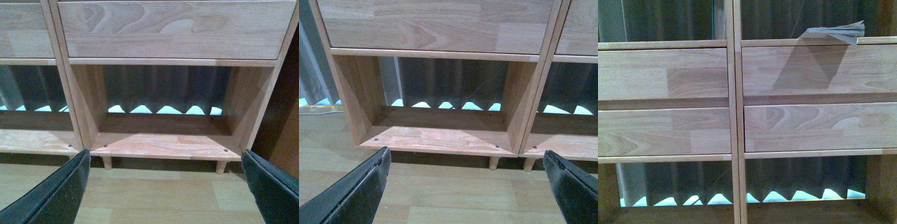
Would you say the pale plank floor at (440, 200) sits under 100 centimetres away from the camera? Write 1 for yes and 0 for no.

1

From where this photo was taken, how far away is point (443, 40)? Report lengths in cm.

47.9

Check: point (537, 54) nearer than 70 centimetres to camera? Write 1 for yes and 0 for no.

1

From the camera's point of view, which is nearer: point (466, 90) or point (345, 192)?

point (345, 192)

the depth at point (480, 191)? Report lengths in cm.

67.8

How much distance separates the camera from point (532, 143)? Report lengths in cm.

71.6

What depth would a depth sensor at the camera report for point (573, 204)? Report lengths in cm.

8.0

